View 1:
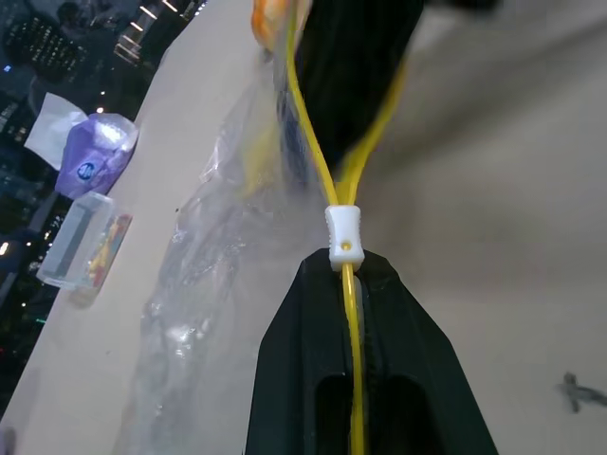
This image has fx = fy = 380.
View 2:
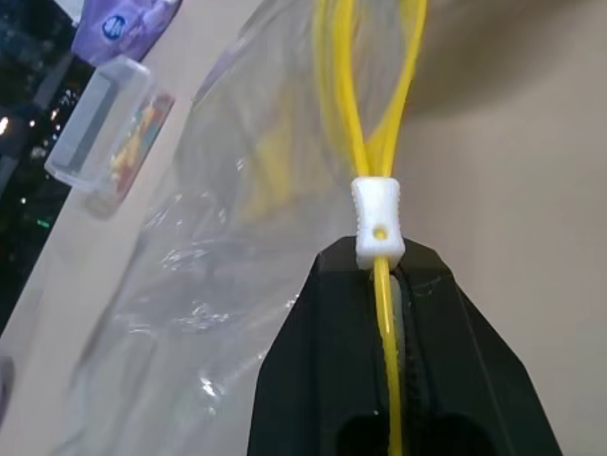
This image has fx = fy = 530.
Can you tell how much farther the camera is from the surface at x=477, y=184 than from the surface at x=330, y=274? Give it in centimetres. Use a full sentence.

Along the optical axis, the surface at x=477, y=184 is offset behind the surface at x=330, y=274 by 4.9 centimetres.

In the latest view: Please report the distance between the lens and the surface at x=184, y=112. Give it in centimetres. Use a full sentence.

The surface at x=184, y=112 sits 34.8 centimetres from the camera.

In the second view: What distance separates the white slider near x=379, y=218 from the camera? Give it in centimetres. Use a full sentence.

The distance between the camera and the white slider near x=379, y=218 comes out to 8.0 centimetres.

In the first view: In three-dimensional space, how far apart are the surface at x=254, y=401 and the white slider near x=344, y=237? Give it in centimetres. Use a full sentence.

Measured in 3D, the distance from the surface at x=254, y=401 to the white slider near x=344, y=237 is 3.8 centimetres.

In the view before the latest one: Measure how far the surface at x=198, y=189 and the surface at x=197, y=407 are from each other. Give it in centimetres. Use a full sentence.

The surface at x=197, y=407 lies at a distance from the surface at x=198, y=189 of about 15.7 centimetres.

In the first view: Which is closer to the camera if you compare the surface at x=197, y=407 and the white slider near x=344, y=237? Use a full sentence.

Of the surface at x=197, y=407 and the white slider near x=344, y=237, the one in front from the camera's view is the white slider near x=344, y=237.

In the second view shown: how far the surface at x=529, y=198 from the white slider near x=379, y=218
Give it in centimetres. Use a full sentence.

The distance of the surface at x=529, y=198 from the white slider near x=379, y=218 is about 5.4 centimetres.

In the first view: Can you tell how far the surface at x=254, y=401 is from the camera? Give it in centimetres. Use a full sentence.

In camera coordinates, the surface at x=254, y=401 has a depth of 6.1 centimetres.

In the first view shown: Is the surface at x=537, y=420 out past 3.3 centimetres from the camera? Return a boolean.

true

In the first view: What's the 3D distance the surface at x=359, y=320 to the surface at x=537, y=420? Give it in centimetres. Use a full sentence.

The direct distance between the surface at x=359, y=320 and the surface at x=537, y=420 works out to 4.6 centimetres.

